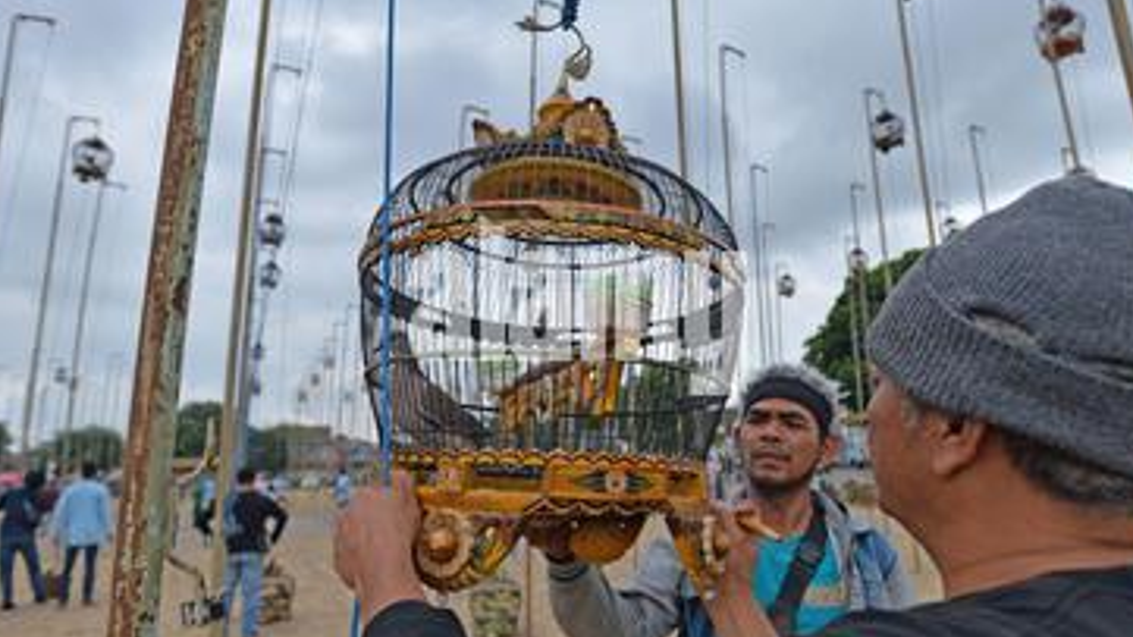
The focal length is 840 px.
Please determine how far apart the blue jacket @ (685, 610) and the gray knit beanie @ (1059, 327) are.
79.9 cm
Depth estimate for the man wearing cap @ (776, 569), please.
129.4 cm
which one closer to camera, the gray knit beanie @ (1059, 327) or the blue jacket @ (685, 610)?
The gray knit beanie
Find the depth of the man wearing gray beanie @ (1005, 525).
65.2 cm
